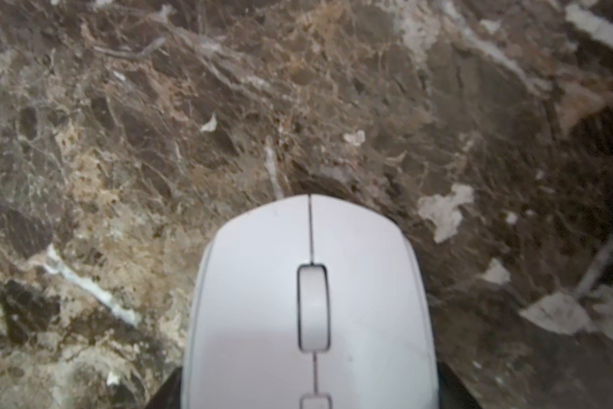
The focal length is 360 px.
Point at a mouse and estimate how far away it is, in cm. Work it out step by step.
Location: (312, 349)
Endpoints: (187, 348), (434, 348)
Size in pixels = 434 − 187 = 247 px
Real size ≈ 5.4 cm
Depth = focal length × real size ÷ size in pixels = 360 × 5.4 ÷ 247 = 7.9 cm
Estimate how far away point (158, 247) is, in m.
0.126
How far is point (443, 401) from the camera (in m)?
0.080
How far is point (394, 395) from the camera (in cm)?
7.5
